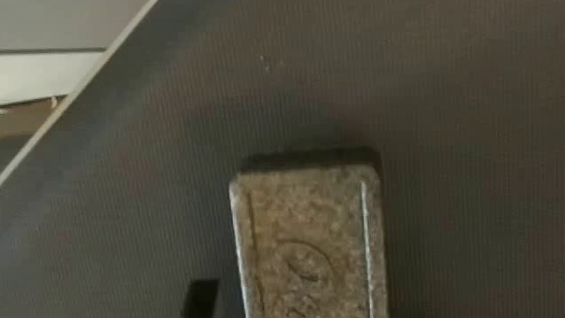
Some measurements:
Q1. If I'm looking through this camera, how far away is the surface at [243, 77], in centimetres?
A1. about 23.5 centimetres

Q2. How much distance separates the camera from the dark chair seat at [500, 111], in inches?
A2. about 8.8 inches

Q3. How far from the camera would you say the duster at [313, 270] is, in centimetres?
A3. about 21.3 centimetres

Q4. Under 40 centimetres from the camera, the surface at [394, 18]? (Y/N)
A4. Y

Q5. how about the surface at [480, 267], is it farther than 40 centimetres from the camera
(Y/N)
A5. N

